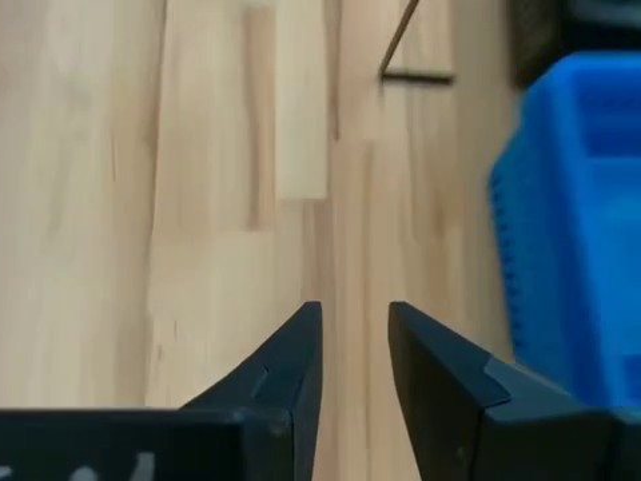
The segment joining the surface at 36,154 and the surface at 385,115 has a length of 27.8 cm.
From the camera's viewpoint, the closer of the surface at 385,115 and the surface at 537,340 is the surface at 537,340.
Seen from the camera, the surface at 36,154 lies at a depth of 33.4 cm.
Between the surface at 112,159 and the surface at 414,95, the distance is 25.4 cm.
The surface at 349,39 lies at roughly 38.4 cm from the camera.
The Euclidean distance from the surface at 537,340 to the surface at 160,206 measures 27.3 cm.
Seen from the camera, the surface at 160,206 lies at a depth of 33.5 cm.
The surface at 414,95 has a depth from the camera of 38.0 cm.
